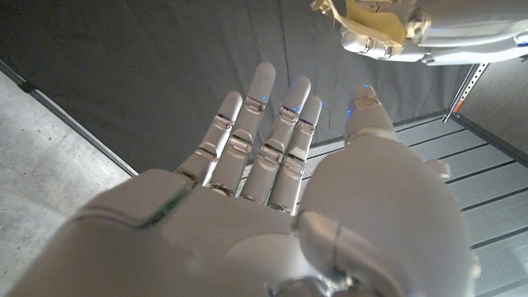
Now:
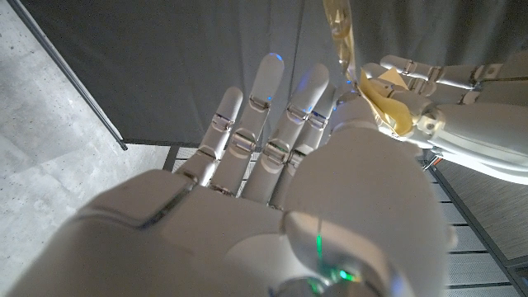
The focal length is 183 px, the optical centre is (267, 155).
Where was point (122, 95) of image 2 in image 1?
[144, 147]
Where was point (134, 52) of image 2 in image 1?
[145, 106]
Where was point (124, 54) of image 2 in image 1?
[138, 111]
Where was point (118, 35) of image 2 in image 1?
[129, 96]
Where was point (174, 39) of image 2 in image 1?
[176, 82]
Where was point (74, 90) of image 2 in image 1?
[103, 157]
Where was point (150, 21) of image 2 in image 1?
[153, 75]
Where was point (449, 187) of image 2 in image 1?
[480, 129]
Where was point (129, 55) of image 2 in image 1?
[142, 110]
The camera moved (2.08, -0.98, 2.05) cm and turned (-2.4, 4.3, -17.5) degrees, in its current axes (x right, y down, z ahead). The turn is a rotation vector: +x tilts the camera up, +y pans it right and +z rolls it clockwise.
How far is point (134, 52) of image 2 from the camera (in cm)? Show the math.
Same point in image 1: (145, 106)
Lens distortion: small, but non-square pixels can throw off triangulation
Depth by eye ≈ 58.0 cm
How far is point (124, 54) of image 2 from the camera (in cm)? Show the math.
Same point in image 1: (138, 111)
Lens distortion: small, but non-square pixels can throw off triangulation
Depth by eye ≈ 58.6 cm
